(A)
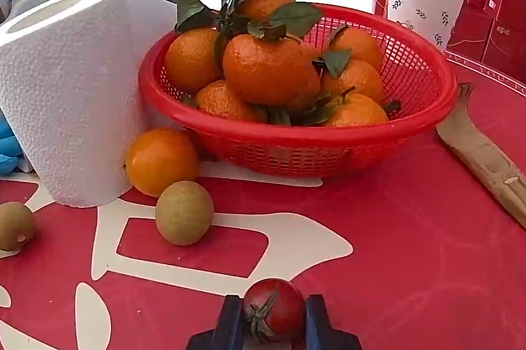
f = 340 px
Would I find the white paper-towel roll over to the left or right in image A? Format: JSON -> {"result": "left"}
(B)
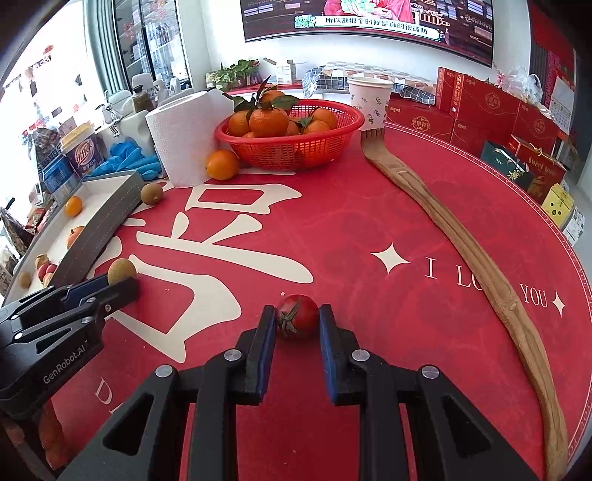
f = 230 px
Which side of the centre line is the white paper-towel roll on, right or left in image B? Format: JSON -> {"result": "left"}
